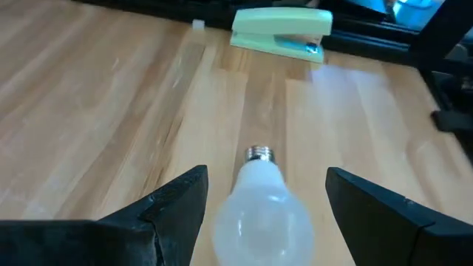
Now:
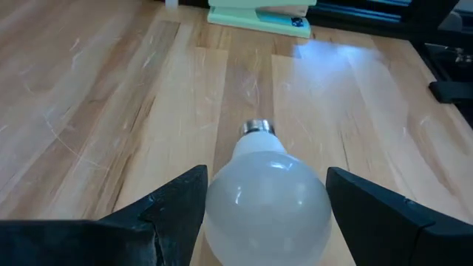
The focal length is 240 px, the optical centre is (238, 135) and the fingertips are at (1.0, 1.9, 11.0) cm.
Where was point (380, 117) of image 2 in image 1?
[382, 142]
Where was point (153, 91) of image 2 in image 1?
[182, 110]
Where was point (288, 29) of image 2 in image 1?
[303, 54]
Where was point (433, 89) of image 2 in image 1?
[435, 117]
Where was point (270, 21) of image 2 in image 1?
[286, 46]
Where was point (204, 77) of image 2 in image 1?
[225, 98]
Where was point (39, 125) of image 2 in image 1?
[89, 138]
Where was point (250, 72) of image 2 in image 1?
[266, 95]
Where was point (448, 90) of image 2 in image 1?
[449, 119]
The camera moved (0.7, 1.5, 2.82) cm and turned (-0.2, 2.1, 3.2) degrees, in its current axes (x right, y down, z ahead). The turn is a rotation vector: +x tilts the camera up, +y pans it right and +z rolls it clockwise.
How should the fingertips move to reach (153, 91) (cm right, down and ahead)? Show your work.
Same point in image 1: (182, 110)
Lens distortion: small
Without the rotation = (182, 110) rotated by (0.2, -2.1, -3.2) degrees = (171, 112)
Disparity in y = 112 − 91 = 21 px
Pixels from centre = 112 − 135 = -23 px
Depth = (focal length × move down − pixels from centre × move ahead) ÷ disparity = (240 × 1.5 − (-23) × 2.82) ÷ 21 = (360 − (-64.86)) ÷ 21 = 424.86 ÷ 21 = 20.2 cm
Right of the camera = (x − centre x) × depth ÷ focal length = (153 − 238) × 20.2 ÷ 240 = -7.2 cm
Down from the camera = (y − centre y) × depth ÷ focal length = (91 − 135) × 20.2 ÷ 240 = -3.7 cm
From the fingertips = (right, down, depth) − fingertips = (-7.2, -3.7, 20.2) − (1.0, 1.9, 11.0) = (-8.2, -5.6, 9.2) cm
Between the fingers? no
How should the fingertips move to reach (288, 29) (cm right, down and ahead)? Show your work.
Same point in image 1: (303, 54)
Lens distortion: small
Without the rotation = (303, 54) rotated by (0.2, -2.1, -3.2) degrees = (289, 51)
Disparity in y = 51 − 29 = 22 px
Pixels from centre = 51 − 135 = -84 px
Depth = (focal length × move down − pixels from centre × move ahead) ÷ disparity = (240 × 1.5 − (-84) × 2.82) ÷ 22 = (360 − (-236.88)) ÷ 22 = 596.88 ÷ 22 = 27.1 cm
Right of the camera = (x − centre x) × depth ÷ focal length = (288 − 238) × 27.1 ÷ 240 = 5.6 cm
Down from the camera = (y − centre y) × depth ÷ focal length = (29 − 135) × 27.1 ÷ 240 = -12.0 cm
From the fingertips = (right, down, depth) − fingertips = (5.6, -12.0, 27.1) − (1.0, 1.9, 11.0) = (4.6, -13.9, 16.1) cm
Between the fingers? no
